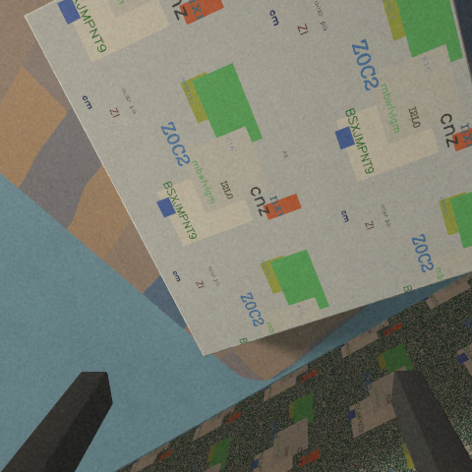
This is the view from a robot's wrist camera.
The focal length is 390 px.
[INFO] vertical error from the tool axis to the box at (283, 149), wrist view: up: 6.0 cm
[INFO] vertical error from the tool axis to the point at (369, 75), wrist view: up: 8.5 cm
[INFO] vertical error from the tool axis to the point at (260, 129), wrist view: up: 6.7 cm
